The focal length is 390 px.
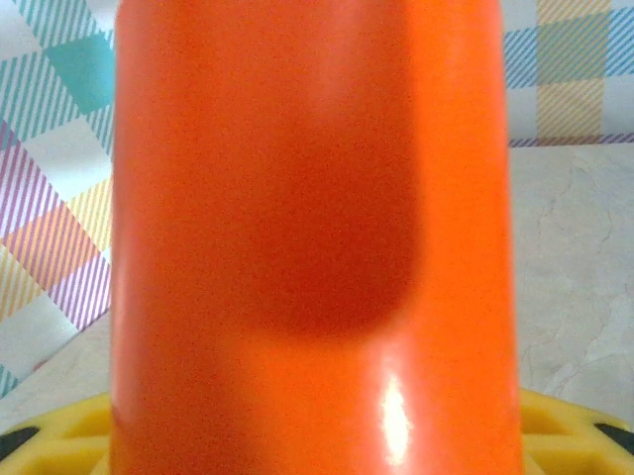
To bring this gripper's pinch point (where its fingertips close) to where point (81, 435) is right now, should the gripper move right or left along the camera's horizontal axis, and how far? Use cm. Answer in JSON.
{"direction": "left", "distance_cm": 3.8}

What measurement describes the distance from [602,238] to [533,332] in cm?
15.3

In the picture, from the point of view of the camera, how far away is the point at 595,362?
30.0 cm

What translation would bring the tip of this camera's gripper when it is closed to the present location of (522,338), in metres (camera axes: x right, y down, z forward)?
(0.183, 0.052, 0.244)

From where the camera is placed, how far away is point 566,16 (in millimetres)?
546

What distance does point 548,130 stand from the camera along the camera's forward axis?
640 millimetres

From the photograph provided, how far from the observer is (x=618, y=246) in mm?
388

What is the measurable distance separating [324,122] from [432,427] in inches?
1.52

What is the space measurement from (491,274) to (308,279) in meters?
0.024

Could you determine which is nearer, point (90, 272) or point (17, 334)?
point (17, 334)

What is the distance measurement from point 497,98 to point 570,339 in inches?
13.60

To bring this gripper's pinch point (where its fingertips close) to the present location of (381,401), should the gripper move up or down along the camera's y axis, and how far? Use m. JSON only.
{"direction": "up", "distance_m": 0.016}

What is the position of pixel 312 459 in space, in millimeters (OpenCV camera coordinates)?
(0, 26, 45)

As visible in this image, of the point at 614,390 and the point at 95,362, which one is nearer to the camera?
the point at 614,390

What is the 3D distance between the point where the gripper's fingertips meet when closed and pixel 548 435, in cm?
4.9

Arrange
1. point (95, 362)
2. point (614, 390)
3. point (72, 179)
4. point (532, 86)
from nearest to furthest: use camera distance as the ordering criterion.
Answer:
point (614, 390)
point (95, 362)
point (72, 179)
point (532, 86)

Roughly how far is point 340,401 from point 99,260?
2.019 ft

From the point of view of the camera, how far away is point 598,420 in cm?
6.3

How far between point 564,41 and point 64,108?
0.714 meters

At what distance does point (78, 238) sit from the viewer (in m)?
0.548

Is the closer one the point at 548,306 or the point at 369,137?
the point at 369,137

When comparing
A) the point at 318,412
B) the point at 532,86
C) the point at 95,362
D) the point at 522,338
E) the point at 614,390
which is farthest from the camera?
the point at 532,86

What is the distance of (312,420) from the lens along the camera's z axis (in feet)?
0.148

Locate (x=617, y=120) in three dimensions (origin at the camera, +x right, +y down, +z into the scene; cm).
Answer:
(46.3, -17.9, 58.1)

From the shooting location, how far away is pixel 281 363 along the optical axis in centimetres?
4.5

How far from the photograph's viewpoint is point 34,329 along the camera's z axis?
0.513 m

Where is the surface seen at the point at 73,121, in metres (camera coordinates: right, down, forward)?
(-0.329, -0.163, 0.533)
